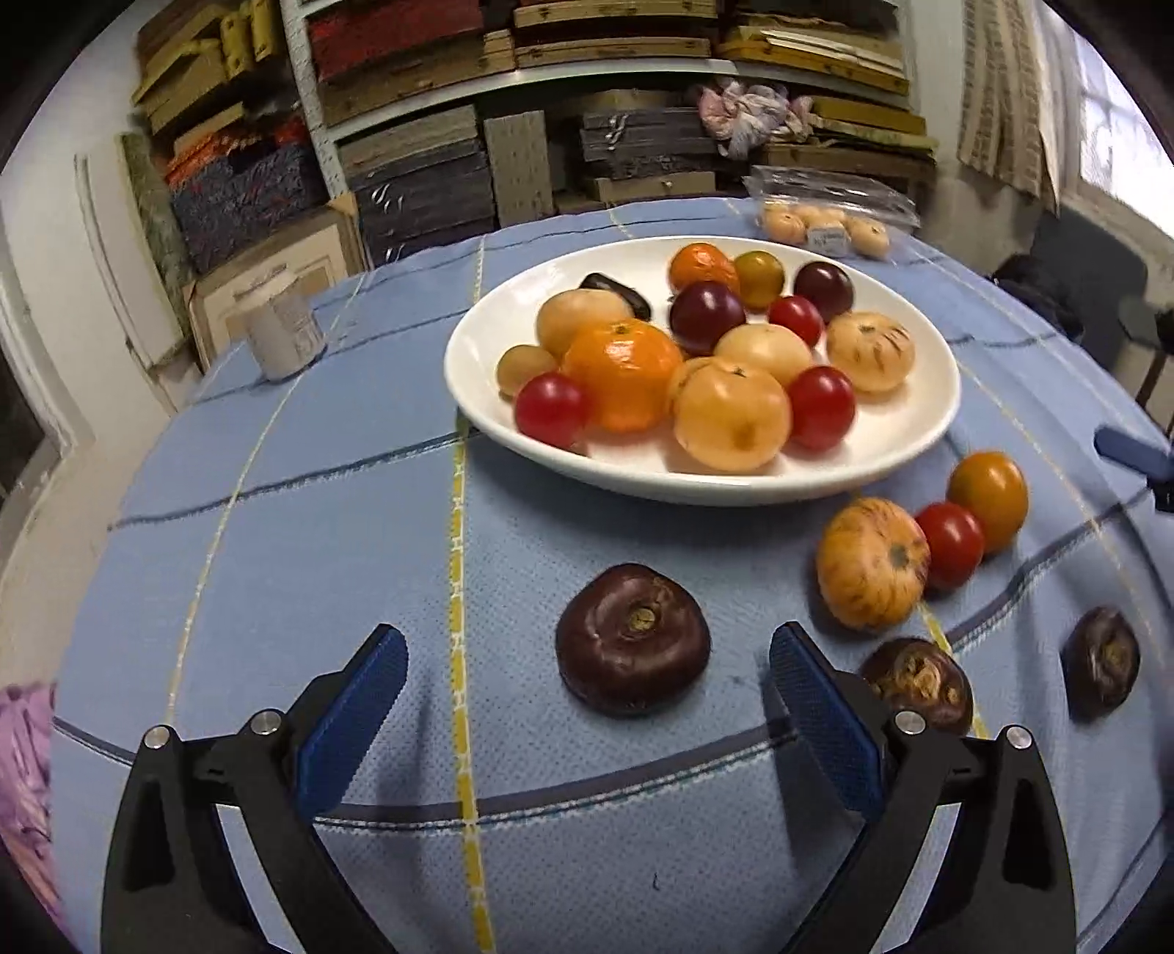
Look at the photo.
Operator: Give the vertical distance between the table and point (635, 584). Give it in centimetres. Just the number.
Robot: 2.3
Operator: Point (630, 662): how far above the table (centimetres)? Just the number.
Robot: 2.1
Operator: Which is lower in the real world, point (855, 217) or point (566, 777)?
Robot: point (566, 777)
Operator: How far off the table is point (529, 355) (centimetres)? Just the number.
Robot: 3.3
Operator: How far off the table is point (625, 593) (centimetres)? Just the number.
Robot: 2.3
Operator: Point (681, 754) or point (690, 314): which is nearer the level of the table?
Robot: point (681, 754)
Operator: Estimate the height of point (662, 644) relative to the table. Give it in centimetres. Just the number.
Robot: 2.0
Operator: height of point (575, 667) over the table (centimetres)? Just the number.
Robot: 1.9
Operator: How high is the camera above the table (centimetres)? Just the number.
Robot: 12.9
